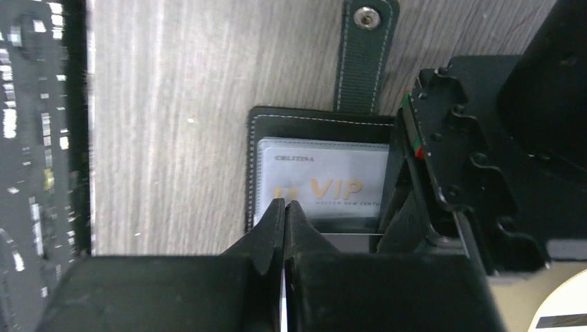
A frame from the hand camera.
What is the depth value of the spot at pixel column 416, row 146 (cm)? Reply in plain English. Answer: The distance from the camera to the spot at pixel column 416, row 146 is 10.3 centimeters.
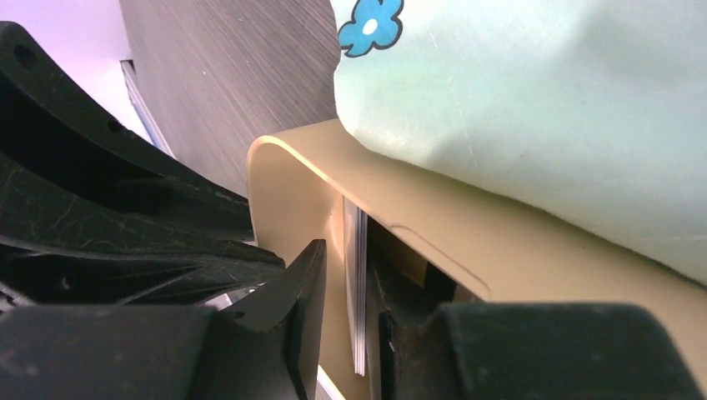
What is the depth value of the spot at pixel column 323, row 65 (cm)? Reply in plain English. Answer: The distance from the camera to the spot at pixel column 323, row 65 is 15.3 centimeters.
